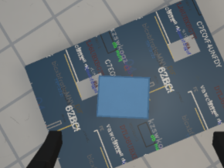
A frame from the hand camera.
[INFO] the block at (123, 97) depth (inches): 11.0
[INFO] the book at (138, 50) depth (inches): 11.8
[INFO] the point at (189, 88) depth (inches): 11.5
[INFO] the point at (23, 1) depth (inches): 13.9
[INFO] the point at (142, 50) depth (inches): 11.8
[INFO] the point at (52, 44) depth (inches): 13.6
